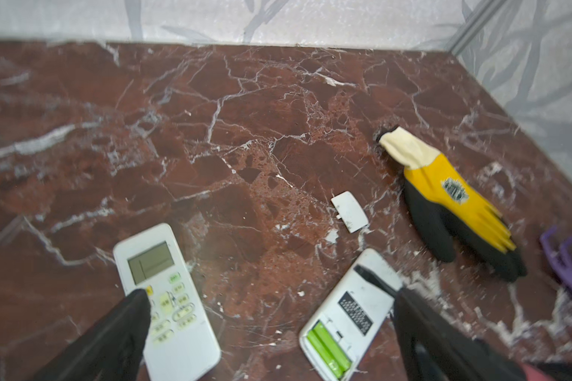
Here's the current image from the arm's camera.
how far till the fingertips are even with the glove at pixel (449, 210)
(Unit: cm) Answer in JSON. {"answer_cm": 22.0}
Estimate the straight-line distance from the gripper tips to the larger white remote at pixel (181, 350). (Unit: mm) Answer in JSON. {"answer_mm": 172}
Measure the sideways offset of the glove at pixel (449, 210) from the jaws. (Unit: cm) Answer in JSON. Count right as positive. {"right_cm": 25.1}
